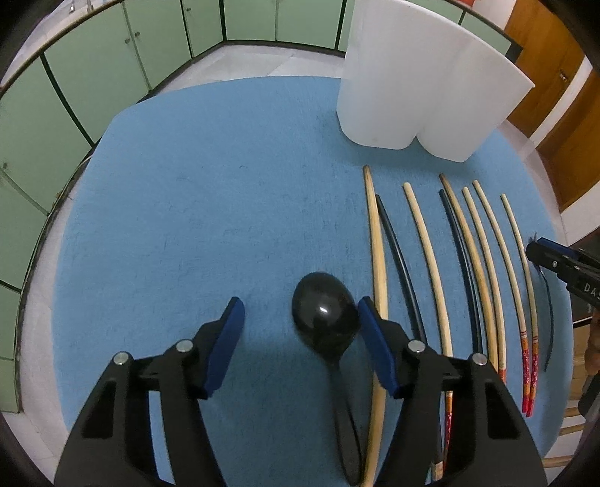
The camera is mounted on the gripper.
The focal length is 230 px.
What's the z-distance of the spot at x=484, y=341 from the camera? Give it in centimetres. 12.3
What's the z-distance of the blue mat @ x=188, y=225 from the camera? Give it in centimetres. 14.2
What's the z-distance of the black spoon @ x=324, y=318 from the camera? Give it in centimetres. 10.5
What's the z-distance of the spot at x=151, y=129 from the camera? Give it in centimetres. 17.8
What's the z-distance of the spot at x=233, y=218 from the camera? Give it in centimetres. 14.6
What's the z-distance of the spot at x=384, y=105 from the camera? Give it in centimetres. 12.4
